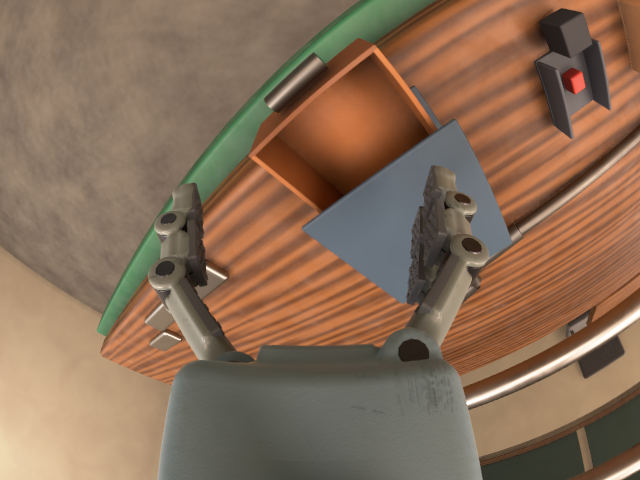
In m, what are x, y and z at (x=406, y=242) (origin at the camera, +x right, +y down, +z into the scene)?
(0.074, 0.002, 0.233)

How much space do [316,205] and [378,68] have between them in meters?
0.127

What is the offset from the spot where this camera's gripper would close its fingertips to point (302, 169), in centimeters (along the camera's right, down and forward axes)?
(-1.1, -3.9, 9.9)

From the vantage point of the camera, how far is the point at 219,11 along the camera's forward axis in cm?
69.5

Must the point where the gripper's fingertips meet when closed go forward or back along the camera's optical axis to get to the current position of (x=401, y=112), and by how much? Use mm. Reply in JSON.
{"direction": "forward", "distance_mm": 84}

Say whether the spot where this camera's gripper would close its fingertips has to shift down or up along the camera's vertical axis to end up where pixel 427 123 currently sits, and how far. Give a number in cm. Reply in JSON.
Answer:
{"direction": "up", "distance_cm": 5.9}

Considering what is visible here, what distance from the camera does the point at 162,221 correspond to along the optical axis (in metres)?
0.109

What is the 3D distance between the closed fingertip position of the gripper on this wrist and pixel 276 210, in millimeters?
181

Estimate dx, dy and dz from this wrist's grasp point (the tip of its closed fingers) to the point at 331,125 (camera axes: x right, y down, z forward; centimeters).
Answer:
(1.5, -7.9, 9.3)

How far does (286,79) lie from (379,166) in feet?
0.434

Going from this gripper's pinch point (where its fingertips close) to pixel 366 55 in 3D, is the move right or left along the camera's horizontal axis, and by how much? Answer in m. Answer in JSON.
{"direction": "right", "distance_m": 0.033}

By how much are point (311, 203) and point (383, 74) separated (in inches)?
4.95

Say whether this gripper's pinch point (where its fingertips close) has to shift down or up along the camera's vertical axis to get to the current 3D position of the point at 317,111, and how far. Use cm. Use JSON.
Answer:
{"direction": "up", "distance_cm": 8.9}

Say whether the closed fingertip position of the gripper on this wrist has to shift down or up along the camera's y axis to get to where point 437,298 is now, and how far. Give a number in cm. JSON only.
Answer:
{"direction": "down", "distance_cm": 3.9}

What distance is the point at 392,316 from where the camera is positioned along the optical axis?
50.1 cm

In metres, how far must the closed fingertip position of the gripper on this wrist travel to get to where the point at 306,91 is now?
0.090

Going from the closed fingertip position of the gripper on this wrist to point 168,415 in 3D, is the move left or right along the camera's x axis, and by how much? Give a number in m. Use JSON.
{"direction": "left", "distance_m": 0.027}

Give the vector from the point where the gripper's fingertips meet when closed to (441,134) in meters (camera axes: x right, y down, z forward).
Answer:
(0.083, -0.046, 0.019)

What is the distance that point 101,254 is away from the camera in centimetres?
151.1

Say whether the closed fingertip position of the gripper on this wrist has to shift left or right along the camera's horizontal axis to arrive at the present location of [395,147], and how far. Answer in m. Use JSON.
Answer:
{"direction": "right", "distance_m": 0.077}
